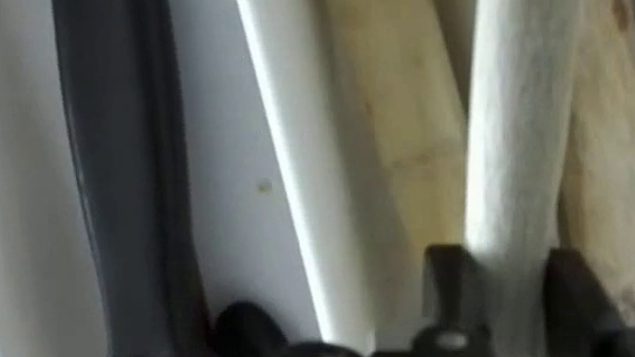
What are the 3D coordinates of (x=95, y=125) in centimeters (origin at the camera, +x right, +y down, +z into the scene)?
(-5.8, -1.4, 22.6)

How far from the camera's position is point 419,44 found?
0.209 m

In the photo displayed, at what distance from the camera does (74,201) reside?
0.855ft

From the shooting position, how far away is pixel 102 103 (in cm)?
22.5

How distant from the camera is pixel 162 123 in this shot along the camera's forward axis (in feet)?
0.745

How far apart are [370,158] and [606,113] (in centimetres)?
5.9

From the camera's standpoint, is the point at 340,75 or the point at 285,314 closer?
the point at 340,75

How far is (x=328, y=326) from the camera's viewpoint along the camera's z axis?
8.41 inches

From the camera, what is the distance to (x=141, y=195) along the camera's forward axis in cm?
22.6

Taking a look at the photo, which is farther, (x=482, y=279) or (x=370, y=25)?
(x=370, y=25)

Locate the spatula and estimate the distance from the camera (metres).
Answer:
[535, 51], 0.144 metres

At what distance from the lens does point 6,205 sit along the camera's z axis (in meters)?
0.243

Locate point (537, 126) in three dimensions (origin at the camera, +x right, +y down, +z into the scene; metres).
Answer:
(0.039, -0.009, 0.149)

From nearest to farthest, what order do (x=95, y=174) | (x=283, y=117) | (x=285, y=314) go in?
(x=283, y=117) < (x=95, y=174) < (x=285, y=314)

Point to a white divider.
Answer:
(293, 127)

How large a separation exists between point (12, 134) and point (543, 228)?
0.519ft

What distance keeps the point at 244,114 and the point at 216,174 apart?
0.020 m

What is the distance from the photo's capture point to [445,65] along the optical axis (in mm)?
210
